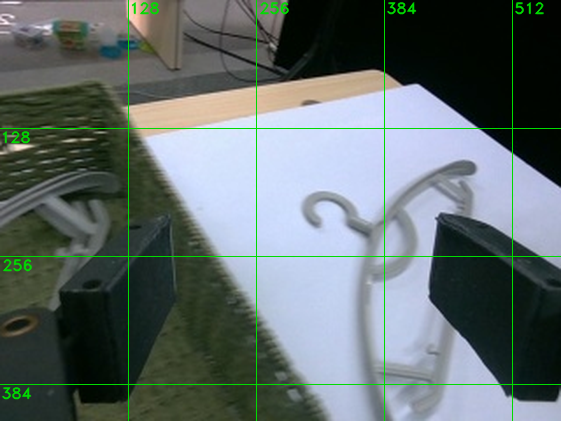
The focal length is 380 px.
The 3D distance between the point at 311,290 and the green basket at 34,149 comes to 28.5cm.
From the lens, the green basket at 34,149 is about 32.9cm away.
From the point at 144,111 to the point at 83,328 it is 51.7cm.
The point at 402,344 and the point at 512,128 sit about 85.5cm from each other.
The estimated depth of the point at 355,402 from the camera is 31.0cm.
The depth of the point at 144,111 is 53.2cm.
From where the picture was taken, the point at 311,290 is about 37.4cm away.
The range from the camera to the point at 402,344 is 35.8cm.
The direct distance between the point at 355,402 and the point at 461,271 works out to 26.5cm.
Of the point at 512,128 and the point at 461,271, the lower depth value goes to the point at 461,271.
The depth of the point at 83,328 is 6.6cm.
